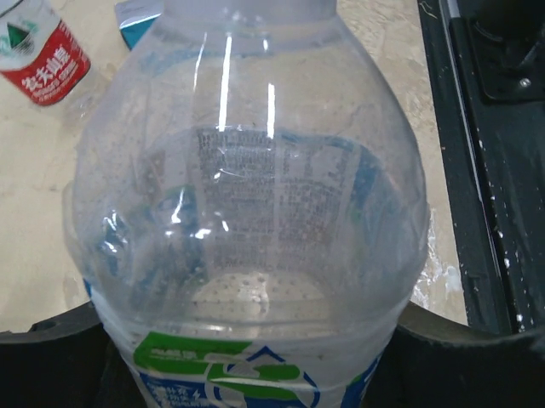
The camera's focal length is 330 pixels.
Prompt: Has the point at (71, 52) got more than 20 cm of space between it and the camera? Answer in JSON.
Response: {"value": true}

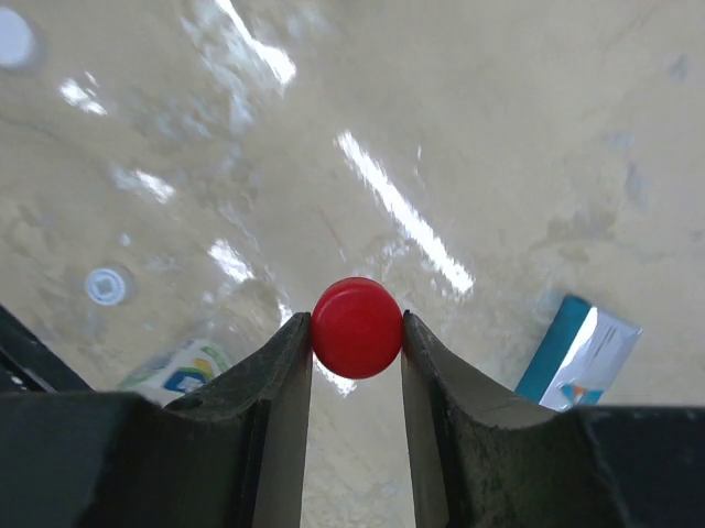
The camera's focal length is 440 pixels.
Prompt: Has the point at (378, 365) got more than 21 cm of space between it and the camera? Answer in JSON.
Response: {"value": false}

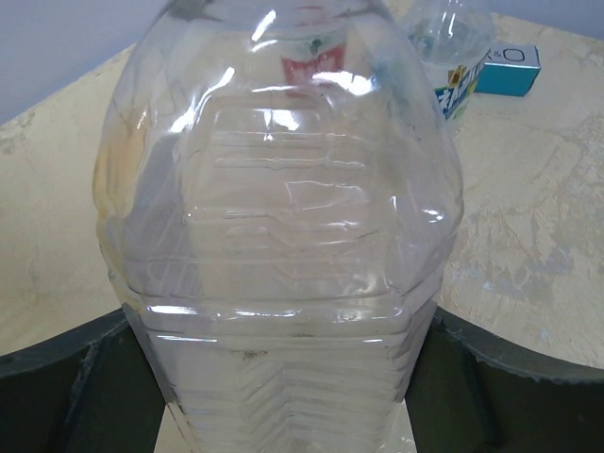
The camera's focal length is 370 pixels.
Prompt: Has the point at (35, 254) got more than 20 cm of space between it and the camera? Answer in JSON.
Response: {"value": true}

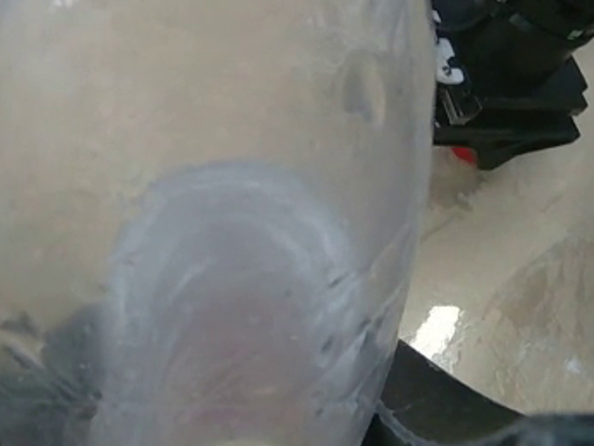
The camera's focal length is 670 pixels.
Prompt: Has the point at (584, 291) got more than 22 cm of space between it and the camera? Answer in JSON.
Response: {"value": true}

